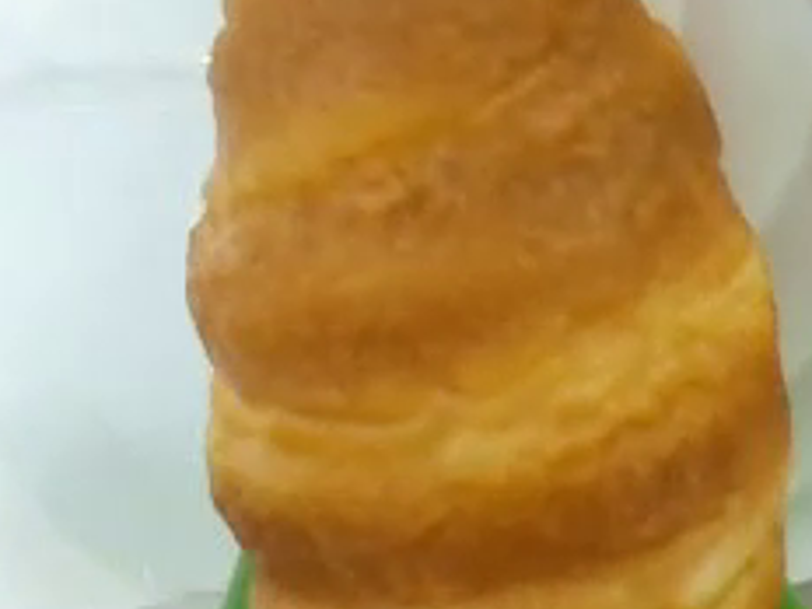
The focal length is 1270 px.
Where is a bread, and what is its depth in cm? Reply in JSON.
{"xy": [484, 309], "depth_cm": 9.2}
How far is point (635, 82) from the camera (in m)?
0.097
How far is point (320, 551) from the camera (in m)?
0.096
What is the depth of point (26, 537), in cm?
15.8
